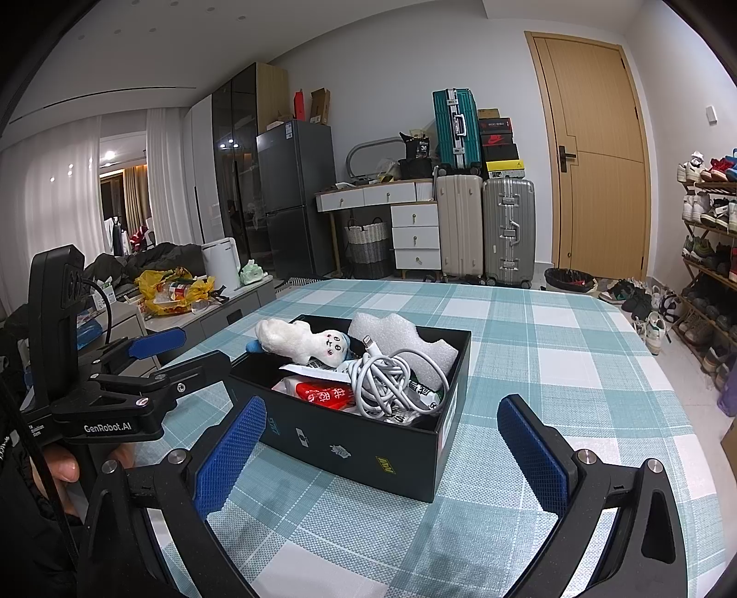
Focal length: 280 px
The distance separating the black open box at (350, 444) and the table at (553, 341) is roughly 1.0ft.
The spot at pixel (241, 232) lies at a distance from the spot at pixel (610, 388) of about 10.7ft.
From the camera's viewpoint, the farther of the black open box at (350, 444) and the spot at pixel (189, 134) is the spot at pixel (189, 134).
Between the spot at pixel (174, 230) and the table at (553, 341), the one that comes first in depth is the table at (553, 341).
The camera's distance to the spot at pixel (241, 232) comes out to 9.0ft.
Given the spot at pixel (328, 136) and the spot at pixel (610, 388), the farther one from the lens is the spot at pixel (328, 136).
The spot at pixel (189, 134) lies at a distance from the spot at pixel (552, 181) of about 12.9ft.
